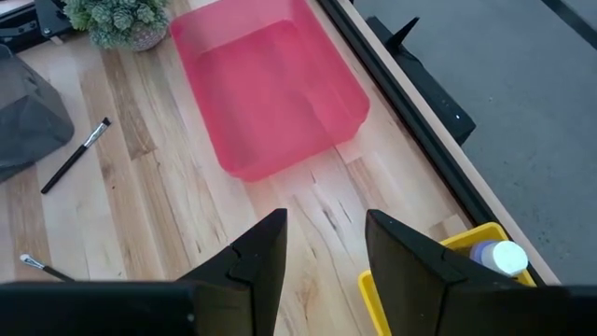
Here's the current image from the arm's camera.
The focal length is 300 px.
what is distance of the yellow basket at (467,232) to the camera About 30.3 cm.
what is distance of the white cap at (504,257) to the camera About 25.1 cm.
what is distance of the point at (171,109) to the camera About 45.3 cm.
